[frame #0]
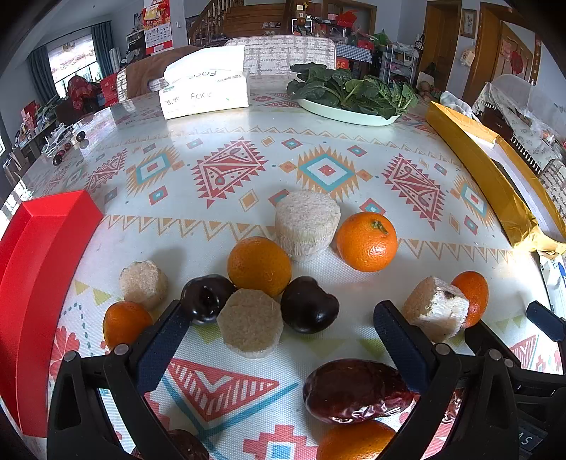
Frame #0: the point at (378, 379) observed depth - 72 millimetres.
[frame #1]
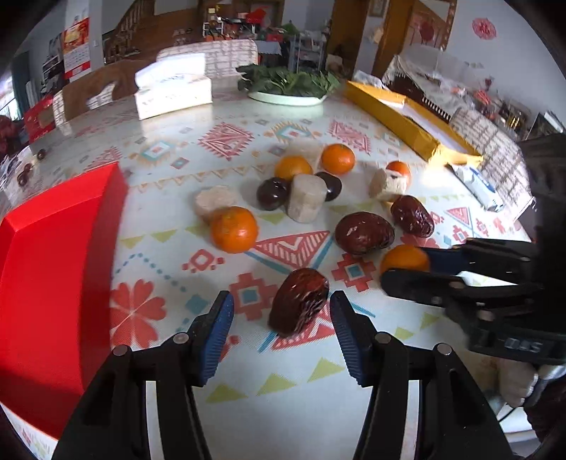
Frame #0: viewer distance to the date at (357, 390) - 70 millimetres.
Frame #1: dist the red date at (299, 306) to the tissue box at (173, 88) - 392 millimetres.
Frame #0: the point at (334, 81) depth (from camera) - 244 millimetres.
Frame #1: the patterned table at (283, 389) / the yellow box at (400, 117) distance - 434 millimetres.
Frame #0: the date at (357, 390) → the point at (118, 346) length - 100 millimetres.
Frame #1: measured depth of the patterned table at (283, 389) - 105 millimetres.
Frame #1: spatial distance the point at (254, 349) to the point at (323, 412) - 59 millimetres.
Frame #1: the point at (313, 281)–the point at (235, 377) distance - 74 millimetres.
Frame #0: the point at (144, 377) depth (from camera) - 57 millimetres.
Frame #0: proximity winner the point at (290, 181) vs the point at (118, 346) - The point at (118, 346).
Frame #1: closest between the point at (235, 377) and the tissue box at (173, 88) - The point at (235, 377).
